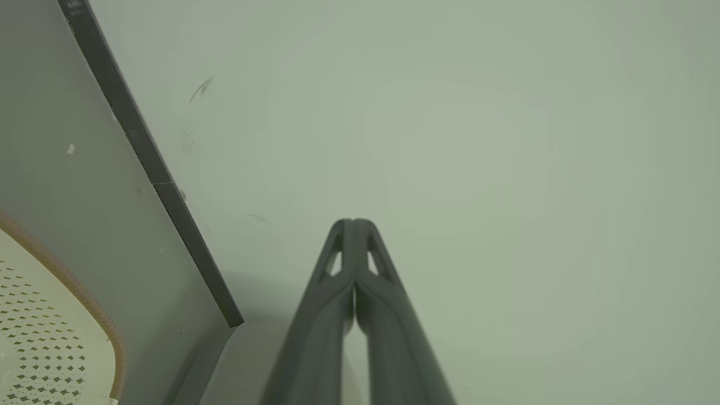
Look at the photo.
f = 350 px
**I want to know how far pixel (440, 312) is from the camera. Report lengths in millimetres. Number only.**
777

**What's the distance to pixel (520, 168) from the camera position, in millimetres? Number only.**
556

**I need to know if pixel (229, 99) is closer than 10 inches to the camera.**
nope

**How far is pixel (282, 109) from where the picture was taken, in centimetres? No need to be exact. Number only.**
54

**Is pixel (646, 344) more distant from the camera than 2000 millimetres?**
nope

